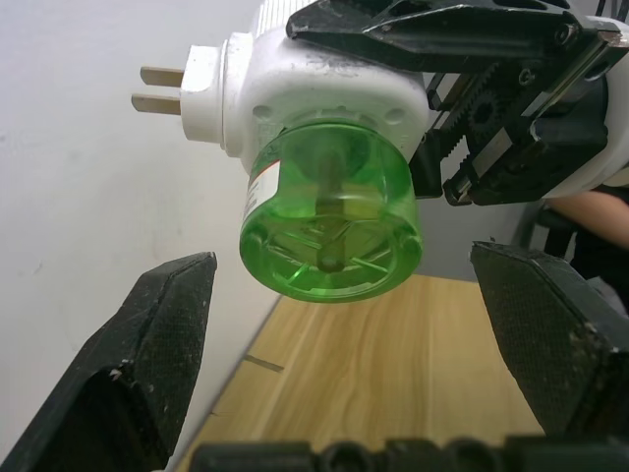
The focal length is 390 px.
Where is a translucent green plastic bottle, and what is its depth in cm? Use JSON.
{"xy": [330, 231], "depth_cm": 9.6}
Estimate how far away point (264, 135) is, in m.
0.107
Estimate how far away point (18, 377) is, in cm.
17.5
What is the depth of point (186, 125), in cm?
10.6
